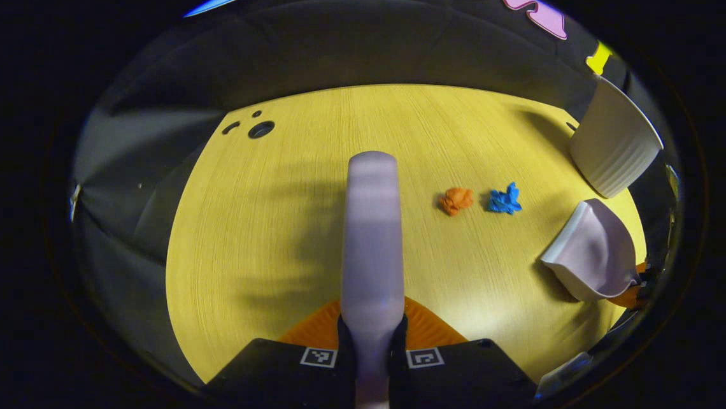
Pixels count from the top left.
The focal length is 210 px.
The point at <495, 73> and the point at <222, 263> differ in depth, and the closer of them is the point at <222, 263>.
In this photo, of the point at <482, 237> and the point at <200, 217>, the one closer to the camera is the point at <482, 237>.
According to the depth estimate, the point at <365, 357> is 8cm from the camera.
